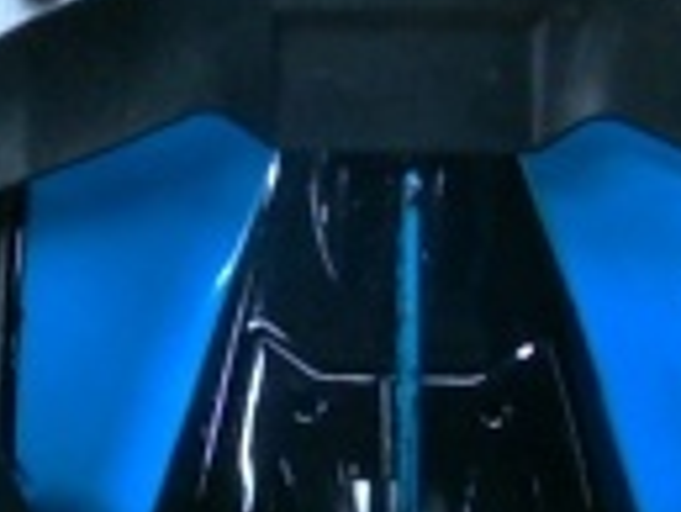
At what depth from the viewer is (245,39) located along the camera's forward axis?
67 millimetres

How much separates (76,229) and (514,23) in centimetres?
2.9

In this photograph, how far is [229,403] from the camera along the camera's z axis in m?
0.078

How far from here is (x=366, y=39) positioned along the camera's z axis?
0.225ft

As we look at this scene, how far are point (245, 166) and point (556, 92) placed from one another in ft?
0.064

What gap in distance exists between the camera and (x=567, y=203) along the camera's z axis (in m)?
0.073

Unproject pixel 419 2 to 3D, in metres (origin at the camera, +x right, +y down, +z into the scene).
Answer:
(0.005, -0.015, 0.068)

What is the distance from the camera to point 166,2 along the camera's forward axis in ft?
0.218

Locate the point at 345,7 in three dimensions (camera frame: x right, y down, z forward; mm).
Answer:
(0, -15, 68)

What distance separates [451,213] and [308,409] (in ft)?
0.054

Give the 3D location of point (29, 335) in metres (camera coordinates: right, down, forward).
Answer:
(-0.020, 0.005, 0.072)

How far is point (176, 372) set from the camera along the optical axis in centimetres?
7.5

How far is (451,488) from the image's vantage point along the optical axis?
7.9 centimetres

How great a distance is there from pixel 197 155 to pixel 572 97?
0.91 inches

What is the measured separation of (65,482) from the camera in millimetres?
74

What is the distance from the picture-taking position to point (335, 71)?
69mm
